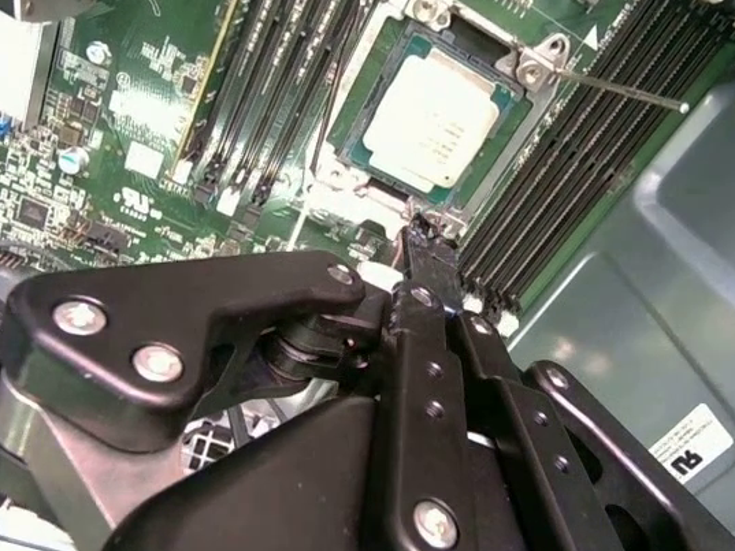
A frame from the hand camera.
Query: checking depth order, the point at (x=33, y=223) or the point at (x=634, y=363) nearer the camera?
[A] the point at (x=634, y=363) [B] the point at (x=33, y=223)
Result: A
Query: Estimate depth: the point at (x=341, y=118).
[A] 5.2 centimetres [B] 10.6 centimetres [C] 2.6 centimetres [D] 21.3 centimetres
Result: D
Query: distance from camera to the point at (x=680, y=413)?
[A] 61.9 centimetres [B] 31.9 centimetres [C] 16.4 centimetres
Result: C
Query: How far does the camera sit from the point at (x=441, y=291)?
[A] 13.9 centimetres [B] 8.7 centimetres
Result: A
